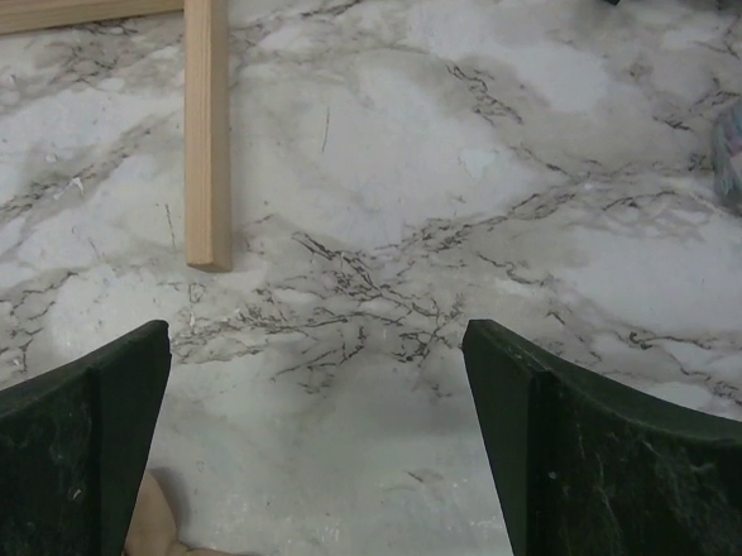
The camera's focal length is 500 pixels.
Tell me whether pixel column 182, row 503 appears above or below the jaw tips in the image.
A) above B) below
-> B
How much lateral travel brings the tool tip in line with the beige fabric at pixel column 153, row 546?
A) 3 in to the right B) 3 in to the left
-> B
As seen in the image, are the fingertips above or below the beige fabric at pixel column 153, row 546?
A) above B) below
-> A
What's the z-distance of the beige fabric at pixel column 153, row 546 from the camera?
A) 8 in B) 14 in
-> A
